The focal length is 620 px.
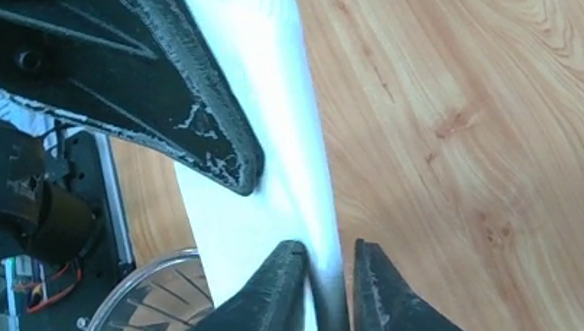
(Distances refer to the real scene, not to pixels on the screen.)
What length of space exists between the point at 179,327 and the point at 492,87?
29.8cm

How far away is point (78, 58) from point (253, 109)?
5.8 centimetres

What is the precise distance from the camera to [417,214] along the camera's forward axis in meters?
0.443

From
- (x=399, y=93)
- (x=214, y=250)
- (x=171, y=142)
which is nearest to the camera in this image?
(x=171, y=142)

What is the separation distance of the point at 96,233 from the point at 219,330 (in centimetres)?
47.8

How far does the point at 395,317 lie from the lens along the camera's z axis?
0.307 feet

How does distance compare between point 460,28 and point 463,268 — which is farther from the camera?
point 460,28

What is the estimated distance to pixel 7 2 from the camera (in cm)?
15.7

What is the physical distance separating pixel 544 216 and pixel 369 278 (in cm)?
33.2

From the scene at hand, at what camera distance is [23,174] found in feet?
1.490

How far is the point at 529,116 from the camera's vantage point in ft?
1.431

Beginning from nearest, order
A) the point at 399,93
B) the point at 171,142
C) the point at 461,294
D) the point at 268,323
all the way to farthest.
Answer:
the point at 268,323 → the point at 171,142 → the point at 461,294 → the point at 399,93

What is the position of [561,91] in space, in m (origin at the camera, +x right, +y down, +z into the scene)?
(0.193, -0.053, 0.434)

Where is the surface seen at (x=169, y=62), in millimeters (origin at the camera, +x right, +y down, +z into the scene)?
(-27, -23, 141)

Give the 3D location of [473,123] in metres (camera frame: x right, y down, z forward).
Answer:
(0.135, -0.031, 0.452)

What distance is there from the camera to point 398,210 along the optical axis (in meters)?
0.450

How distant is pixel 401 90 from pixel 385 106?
0.018 m

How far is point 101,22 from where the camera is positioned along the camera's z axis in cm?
15.0

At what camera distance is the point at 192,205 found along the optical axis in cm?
18.0

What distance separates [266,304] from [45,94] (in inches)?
3.80

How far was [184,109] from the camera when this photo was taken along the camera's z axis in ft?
0.473

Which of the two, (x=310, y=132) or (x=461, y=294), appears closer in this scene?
(x=310, y=132)

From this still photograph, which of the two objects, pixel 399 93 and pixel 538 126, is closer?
pixel 538 126
